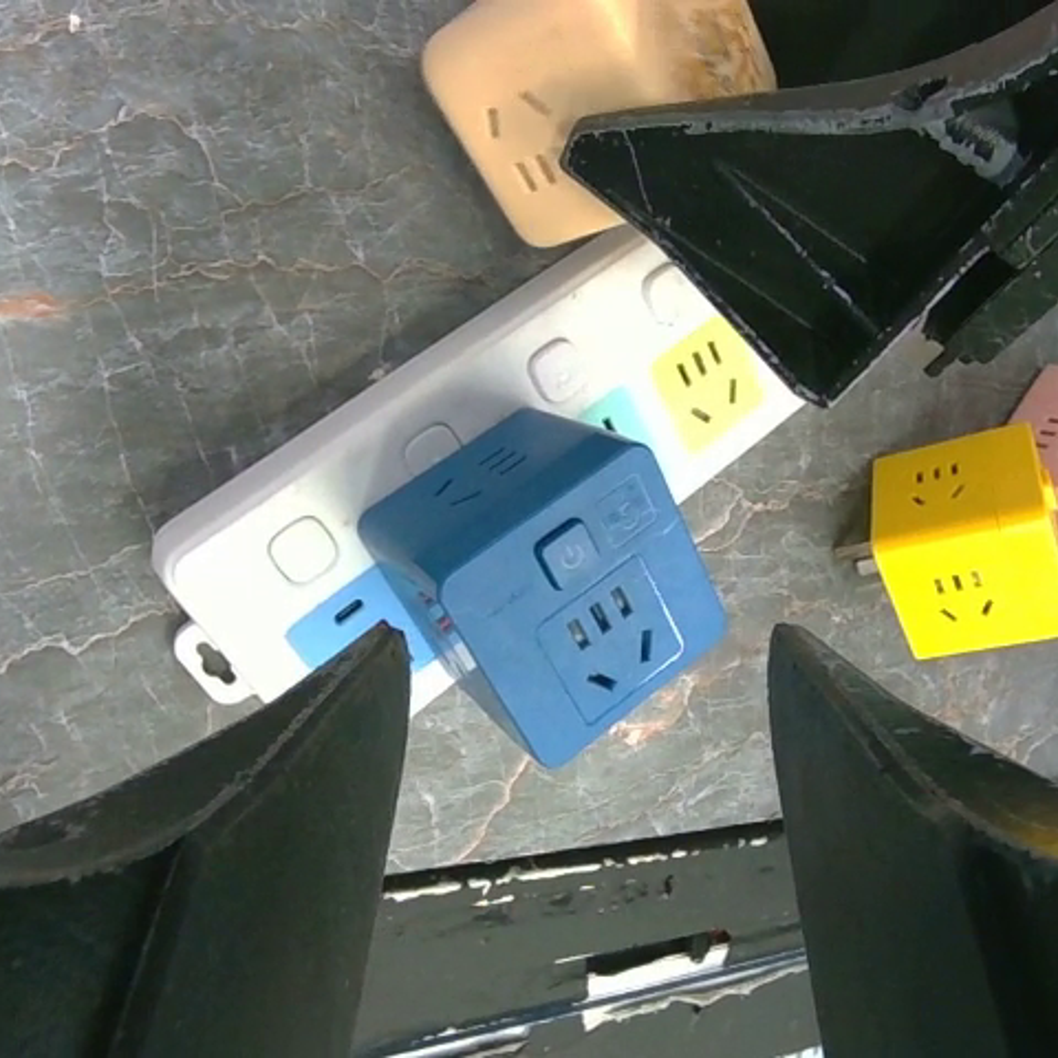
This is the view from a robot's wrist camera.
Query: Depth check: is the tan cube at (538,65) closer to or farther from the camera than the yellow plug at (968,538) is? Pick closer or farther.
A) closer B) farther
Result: A
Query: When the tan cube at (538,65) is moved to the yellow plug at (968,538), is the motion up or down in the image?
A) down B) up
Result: A
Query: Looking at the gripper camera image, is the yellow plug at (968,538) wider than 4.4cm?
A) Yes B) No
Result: A
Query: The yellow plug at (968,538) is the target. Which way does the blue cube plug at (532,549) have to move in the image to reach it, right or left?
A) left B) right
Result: B
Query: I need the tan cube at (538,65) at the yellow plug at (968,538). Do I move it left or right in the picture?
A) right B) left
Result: A
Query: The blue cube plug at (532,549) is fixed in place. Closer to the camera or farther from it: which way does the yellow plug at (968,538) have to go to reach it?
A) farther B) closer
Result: B
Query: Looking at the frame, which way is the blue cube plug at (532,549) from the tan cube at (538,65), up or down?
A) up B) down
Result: B
